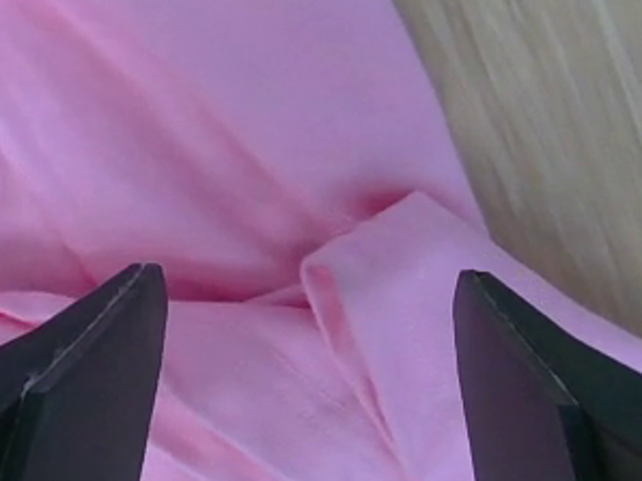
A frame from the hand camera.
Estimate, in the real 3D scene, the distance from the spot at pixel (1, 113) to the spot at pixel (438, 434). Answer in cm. 12.5 cm
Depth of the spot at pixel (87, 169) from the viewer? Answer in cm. 19.6 cm
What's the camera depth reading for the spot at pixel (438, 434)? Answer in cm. 20.3 cm
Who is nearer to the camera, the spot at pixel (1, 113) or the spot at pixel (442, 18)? the spot at pixel (1, 113)
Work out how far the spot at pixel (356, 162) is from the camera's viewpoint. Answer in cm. 21.0 cm
